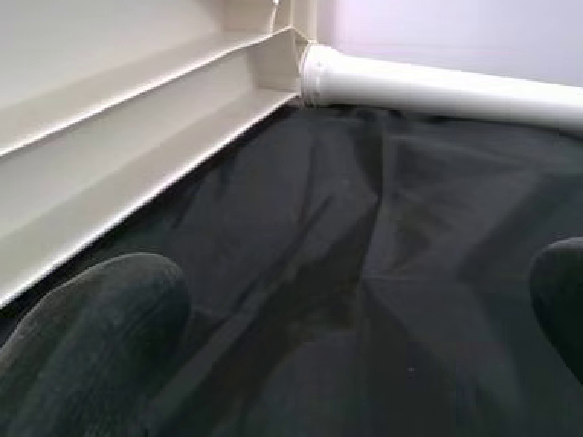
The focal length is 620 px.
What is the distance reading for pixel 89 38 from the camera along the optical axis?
0.958ft

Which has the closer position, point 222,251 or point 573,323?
point 573,323

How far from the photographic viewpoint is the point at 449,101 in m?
0.473

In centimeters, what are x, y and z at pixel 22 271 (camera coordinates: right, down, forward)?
(-10.1, 2.0, 23.4)

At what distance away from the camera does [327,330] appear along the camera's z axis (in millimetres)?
214

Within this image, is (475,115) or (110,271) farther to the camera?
(475,115)

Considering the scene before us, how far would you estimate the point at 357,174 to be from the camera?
34.3cm

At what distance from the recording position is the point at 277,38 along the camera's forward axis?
0.476 meters

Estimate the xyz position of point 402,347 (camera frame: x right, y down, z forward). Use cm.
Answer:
(3.7, 4.3, 20.6)

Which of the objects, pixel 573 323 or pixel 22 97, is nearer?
pixel 573 323

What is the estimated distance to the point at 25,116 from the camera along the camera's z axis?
0.831ft

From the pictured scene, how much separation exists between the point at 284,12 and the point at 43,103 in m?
0.249

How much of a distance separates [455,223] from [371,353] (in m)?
0.116

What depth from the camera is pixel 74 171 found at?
11.68 inches

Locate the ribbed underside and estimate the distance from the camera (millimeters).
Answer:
(20,127), 248 millimeters

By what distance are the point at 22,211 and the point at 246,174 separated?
116 millimetres

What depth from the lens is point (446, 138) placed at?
0.417 m

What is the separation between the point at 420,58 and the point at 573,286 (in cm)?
50.2
